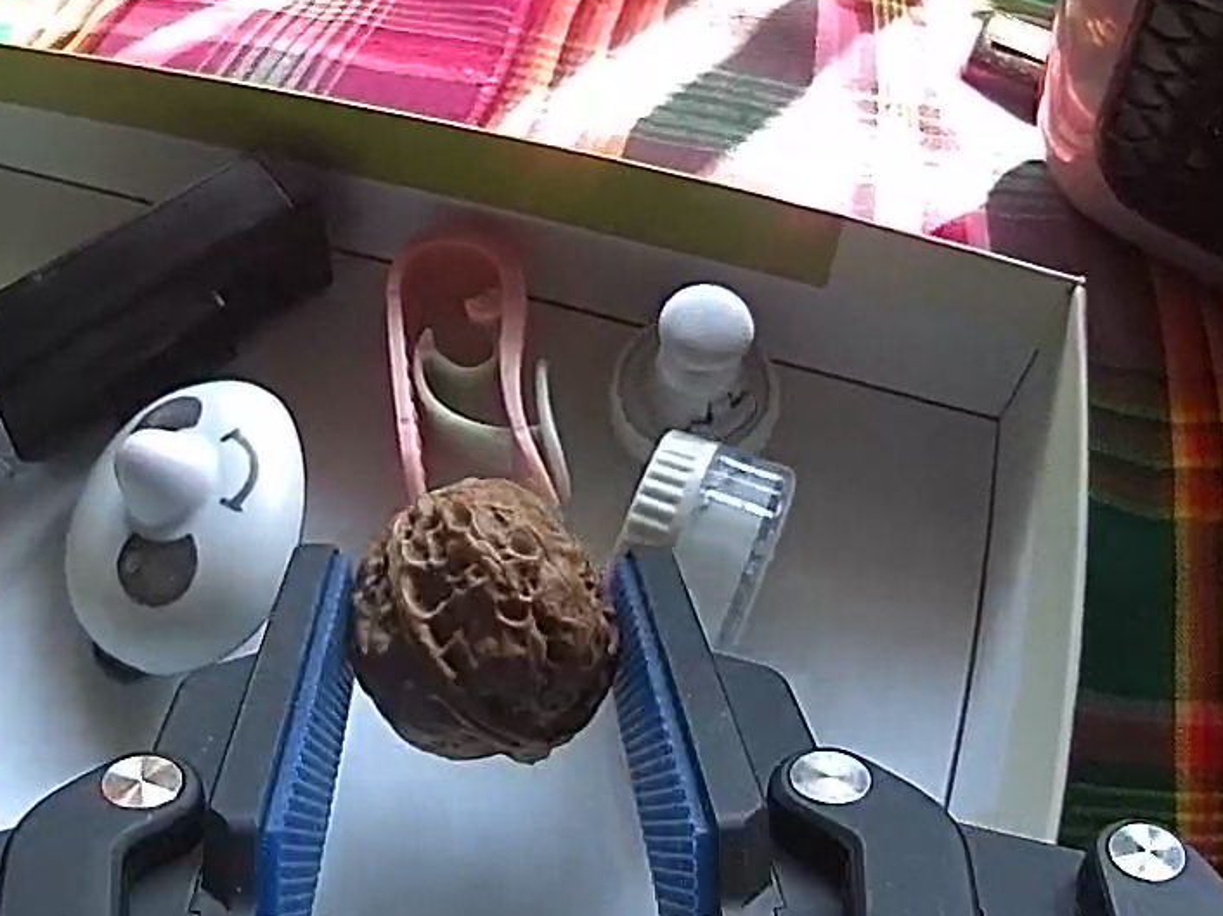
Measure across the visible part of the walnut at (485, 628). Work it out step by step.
Real span ≈ 2.9 cm
Edge pixels: (485, 480), (485, 755)
Span in the image = 755 − 480 = 275 px
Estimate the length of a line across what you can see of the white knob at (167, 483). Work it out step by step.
Real span ≈ 1.4 cm
Edge pixels: (167, 432), (167, 537)
Span in the image = 537 − 432 = 105 px
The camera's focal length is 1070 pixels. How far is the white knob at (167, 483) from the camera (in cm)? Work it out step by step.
Distance = focal length × real span / span in the image = 1070 × 1.4 / 105 = 14.3 cm
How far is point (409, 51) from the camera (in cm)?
23.3
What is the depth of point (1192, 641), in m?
0.133
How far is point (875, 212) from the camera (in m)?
0.194
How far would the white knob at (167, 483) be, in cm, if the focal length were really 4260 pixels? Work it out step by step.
Distance = focal length × real span / span in the image = 4260 × 1.4 / 105 = 56.8 cm
